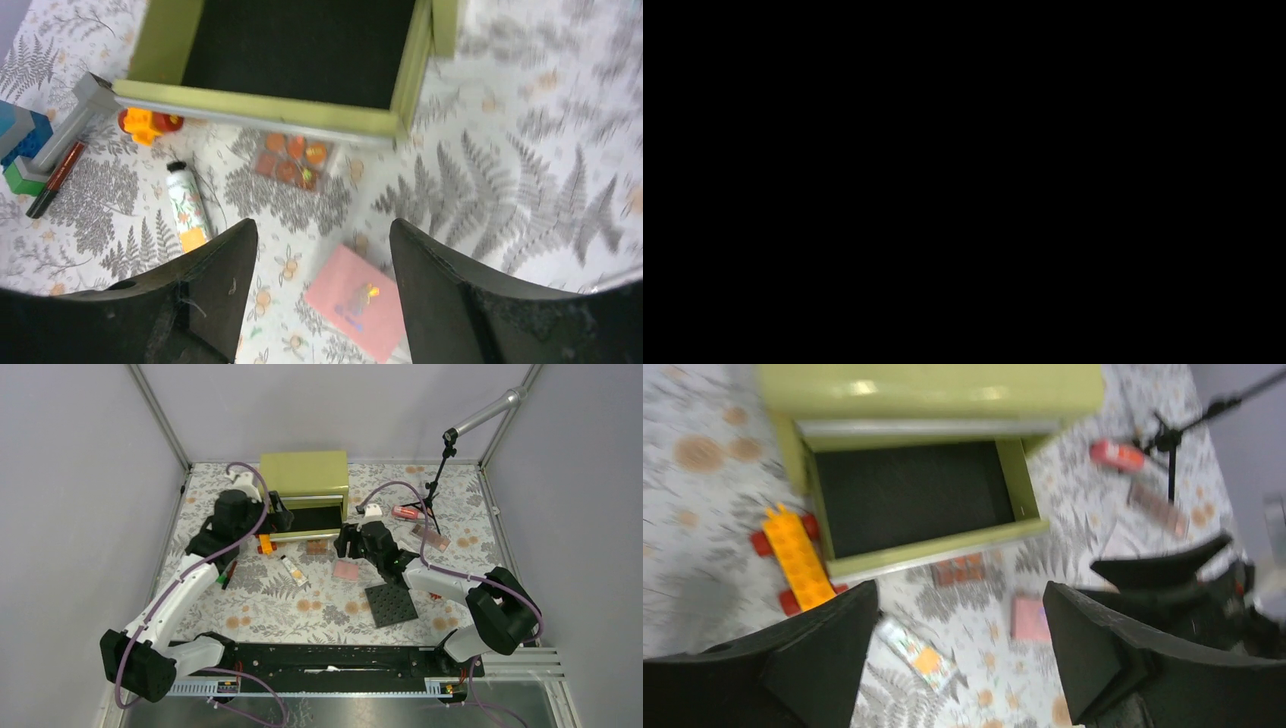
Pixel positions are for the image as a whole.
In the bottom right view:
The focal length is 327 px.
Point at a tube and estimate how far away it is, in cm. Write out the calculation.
Position in the image: (917, 651)
Opposite edges: (904, 662), (923, 640)
Apparent size = sqrt((923 - 904)**2 + (662 - 640)**2) = 29 px
True size ~ 3.0 cm
Depth = focal length * true size / apparent size = 327 * 3.0 / 29 = 33.8 cm
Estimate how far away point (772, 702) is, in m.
0.063
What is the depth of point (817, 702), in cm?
8.2
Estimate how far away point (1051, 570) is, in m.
0.454
